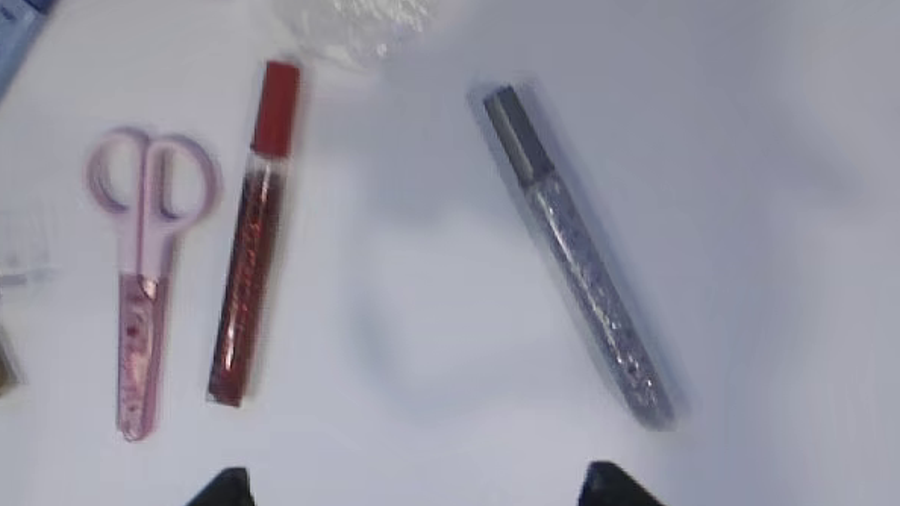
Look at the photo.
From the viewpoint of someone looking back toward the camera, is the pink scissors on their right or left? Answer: right
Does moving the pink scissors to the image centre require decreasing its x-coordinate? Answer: no
